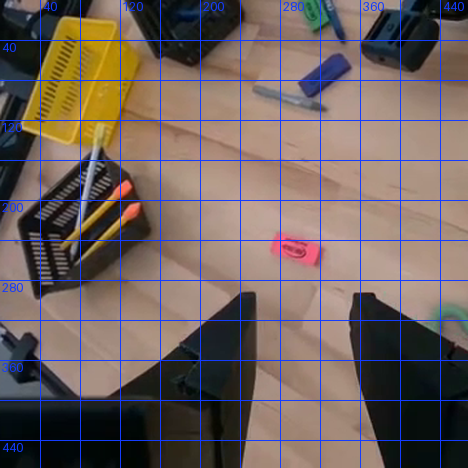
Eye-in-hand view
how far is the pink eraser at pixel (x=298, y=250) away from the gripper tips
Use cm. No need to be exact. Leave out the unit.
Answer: 28
